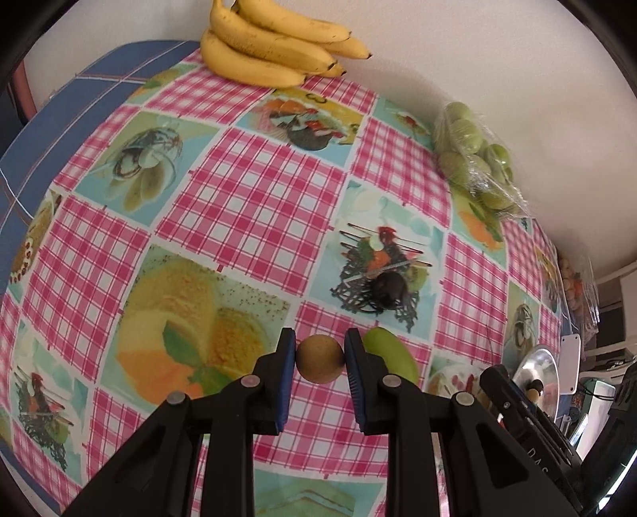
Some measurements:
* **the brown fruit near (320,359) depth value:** 0.11 meters
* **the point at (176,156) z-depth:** 0.17 meters
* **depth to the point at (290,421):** 0.15 meters
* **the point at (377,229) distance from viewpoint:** 0.21 meters
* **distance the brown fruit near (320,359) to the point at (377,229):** 0.14 meters
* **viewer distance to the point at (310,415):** 0.15 meters
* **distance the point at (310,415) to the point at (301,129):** 0.26 meters
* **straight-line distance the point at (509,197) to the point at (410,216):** 0.16 meters
